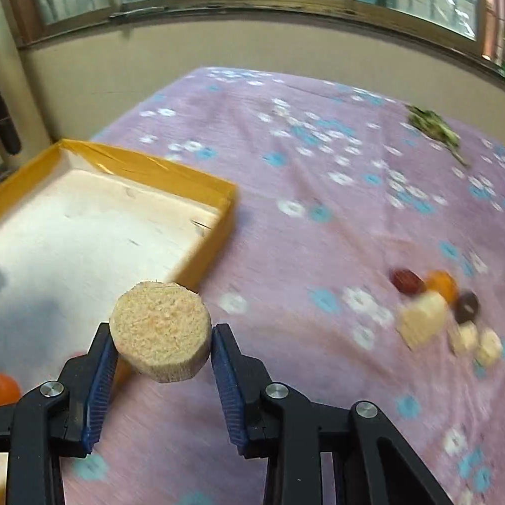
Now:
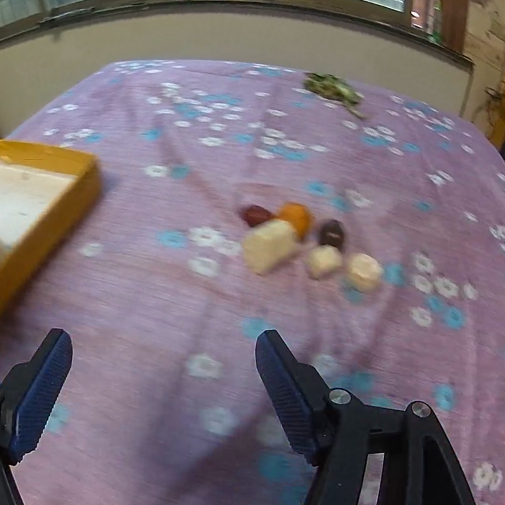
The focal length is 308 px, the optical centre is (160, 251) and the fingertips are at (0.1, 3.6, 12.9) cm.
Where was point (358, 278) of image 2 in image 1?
[485, 355]
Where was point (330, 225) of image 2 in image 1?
[469, 299]
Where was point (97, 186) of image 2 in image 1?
[232, 221]
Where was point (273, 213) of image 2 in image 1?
[421, 280]
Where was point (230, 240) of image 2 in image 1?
[382, 307]
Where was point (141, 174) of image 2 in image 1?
[274, 210]
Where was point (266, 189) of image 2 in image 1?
[406, 247]
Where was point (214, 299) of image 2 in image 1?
[371, 375]
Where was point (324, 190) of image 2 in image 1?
[454, 252]
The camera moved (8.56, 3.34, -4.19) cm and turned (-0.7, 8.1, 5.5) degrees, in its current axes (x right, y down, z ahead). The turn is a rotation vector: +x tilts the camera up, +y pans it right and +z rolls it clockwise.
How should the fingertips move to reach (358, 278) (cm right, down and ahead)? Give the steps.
Same point in image 1: (485, 355)
Lens distortion: too large to triangulate
Estimated depth ≈ 19.7 cm
Right of the camera ≈ 14.9 cm
Down from the camera ≈ 2.0 cm
Offset = (right, down, depth) - fingertips = (14.9, 2.0, 19.7) - (0.1, 3.6, 12.9) = (14.8, -1.6, 6.8) cm
Between the fingers? no
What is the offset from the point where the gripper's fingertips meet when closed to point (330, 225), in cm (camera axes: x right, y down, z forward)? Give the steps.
Same point in image 1: (469, 299)
Lens distortion: too large to triangulate
Estimated depth ≈ 22.2 cm
Right of the camera ≈ 13.8 cm
Down from the camera ≈ -2.1 cm
Offset = (right, down, depth) - fingertips = (13.8, -2.1, 22.2) - (0.1, 3.6, 12.9) = (13.7, -5.7, 9.3) cm
Between the fingers? no
